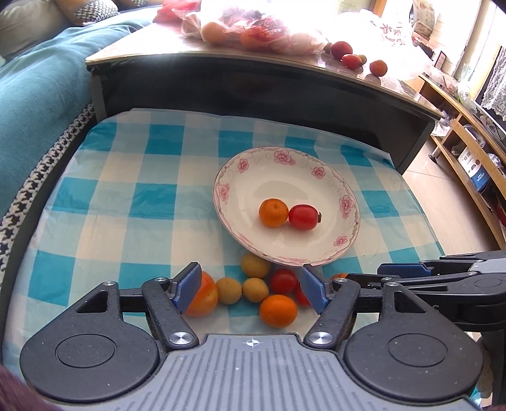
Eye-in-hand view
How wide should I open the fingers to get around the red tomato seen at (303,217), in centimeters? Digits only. 3.6
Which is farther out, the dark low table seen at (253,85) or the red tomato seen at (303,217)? dark low table
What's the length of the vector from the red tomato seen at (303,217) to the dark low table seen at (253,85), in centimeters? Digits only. 20.6
